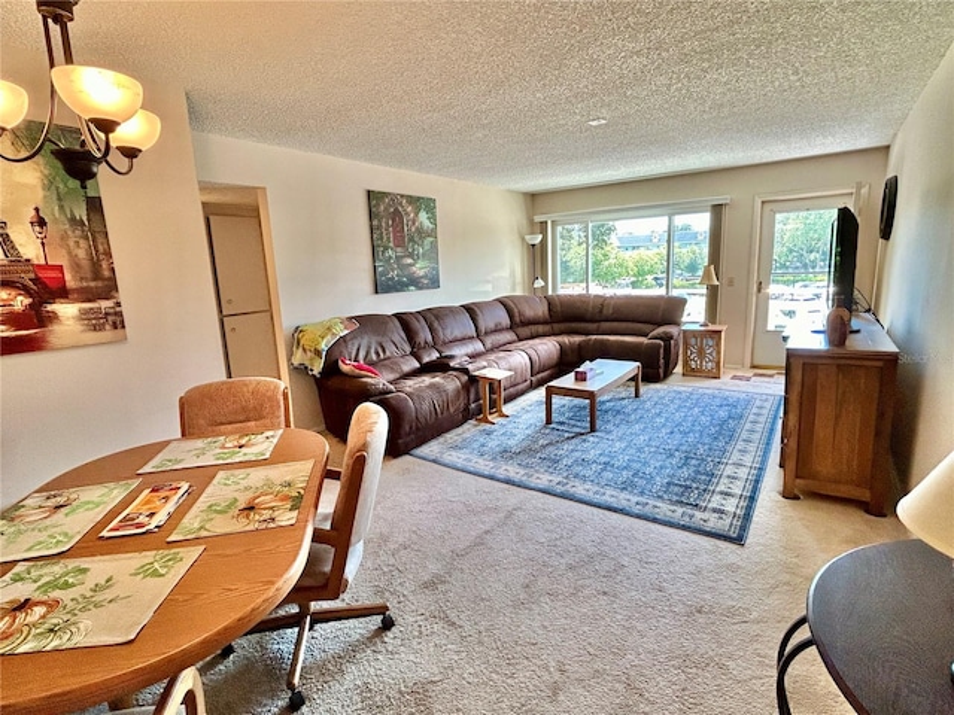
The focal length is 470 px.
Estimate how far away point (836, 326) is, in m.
2.50
